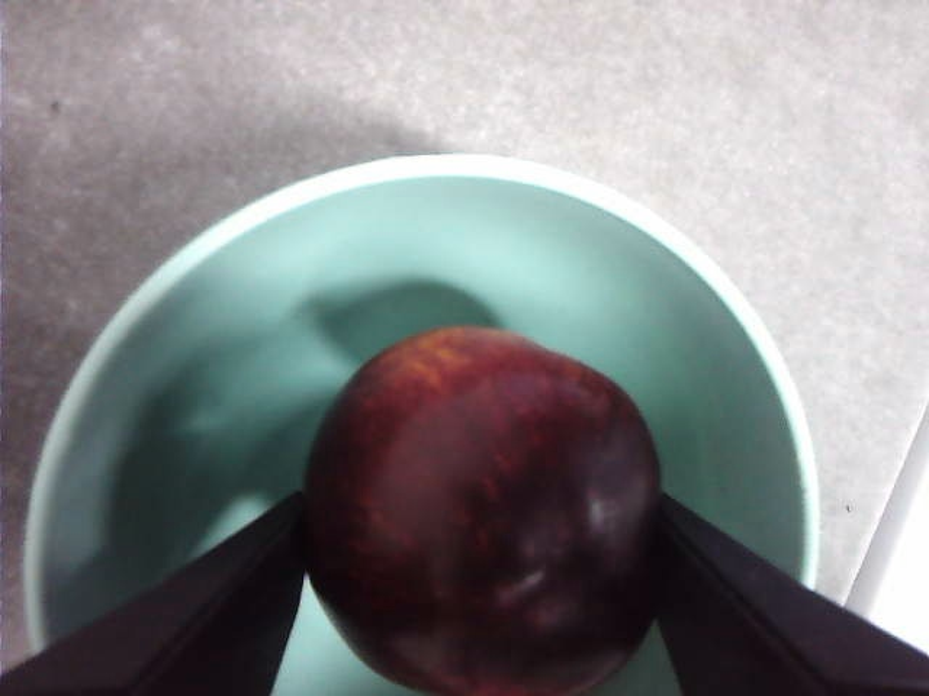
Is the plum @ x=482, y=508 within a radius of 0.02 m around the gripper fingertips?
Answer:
No
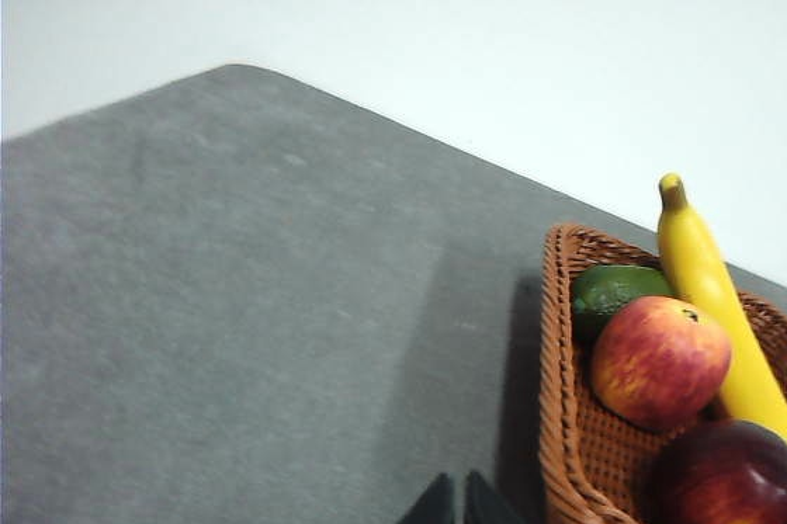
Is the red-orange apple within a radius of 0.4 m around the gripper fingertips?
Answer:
Yes
